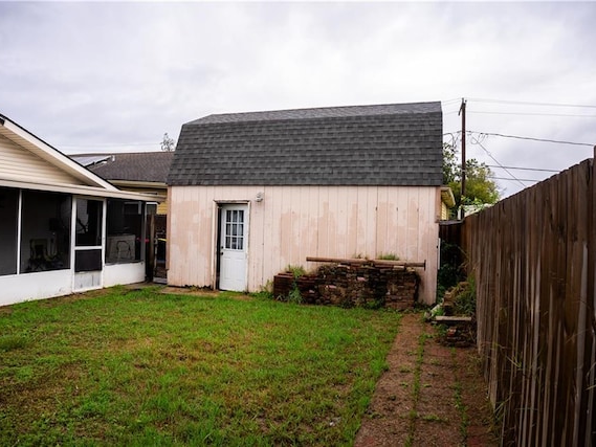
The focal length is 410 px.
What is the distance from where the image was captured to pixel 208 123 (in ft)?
38.8

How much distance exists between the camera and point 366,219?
940cm

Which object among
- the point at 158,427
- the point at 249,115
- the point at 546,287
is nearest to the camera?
the point at 546,287

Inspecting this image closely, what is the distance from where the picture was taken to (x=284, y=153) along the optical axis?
34.3ft

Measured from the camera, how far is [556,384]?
1.81 m

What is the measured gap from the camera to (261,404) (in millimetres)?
3865

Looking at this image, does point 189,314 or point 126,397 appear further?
point 189,314

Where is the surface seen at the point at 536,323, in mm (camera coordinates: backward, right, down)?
(-2246, 1292, 544)

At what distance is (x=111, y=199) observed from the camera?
11.1 meters

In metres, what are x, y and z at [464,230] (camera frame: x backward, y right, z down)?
(-8.71, 3.51, 0.15)

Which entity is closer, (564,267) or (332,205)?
(564,267)

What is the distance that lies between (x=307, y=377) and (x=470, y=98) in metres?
18.4

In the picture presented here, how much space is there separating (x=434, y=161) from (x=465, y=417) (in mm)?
6483

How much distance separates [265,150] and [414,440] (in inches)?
332

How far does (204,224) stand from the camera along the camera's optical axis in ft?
35.3

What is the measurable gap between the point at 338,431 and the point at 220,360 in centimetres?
216

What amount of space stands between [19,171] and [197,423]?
889 centimetres

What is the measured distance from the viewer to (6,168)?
929cm

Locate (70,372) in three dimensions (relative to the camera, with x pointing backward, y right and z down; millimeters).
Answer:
(-4647, -2612, 1707)

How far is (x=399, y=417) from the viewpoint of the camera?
12.1 feet

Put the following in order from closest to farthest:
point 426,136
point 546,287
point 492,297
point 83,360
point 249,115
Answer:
point 546,287 → point 492,297 → point 83,360 → point 426,136 → point 249,115

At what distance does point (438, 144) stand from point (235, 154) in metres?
5.10

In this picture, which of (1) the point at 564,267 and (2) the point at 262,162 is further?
(2) the point at 262,162
